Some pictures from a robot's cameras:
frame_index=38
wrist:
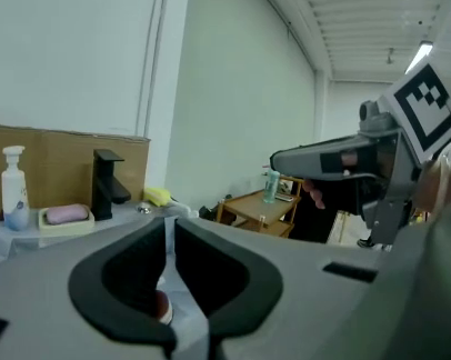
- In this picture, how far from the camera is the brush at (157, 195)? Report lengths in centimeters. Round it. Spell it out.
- Fifty centimetres.
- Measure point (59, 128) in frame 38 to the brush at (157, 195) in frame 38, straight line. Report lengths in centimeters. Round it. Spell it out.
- Thirty-five centimetres.
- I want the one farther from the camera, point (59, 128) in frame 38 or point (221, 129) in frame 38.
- Point (221, 129) in frame 38.
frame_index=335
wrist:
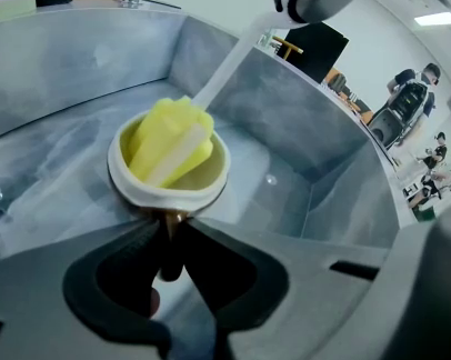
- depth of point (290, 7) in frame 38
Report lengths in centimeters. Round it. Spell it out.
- One hundred fifty-five centimetres.
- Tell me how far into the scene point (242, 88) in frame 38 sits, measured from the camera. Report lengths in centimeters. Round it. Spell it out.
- One hundred twenty centimetres.
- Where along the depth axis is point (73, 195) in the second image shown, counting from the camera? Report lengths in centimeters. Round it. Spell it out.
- Twelve centimetres.
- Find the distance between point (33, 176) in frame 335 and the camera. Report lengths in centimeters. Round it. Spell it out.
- Ten centimetres.
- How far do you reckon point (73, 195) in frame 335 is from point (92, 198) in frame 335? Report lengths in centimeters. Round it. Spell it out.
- Two centimetres.
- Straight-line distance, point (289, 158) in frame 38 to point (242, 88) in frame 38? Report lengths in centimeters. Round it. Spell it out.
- One hundred twenty-one centimetres.
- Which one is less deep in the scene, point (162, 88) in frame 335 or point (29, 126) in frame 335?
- Point (29, 126) in frame 335.
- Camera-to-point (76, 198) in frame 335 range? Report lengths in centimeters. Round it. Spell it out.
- Twelve centimetres.
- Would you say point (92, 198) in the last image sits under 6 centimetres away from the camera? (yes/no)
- No.
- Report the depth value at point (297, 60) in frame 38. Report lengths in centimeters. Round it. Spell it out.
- Two hundred thirty-one centimetres.
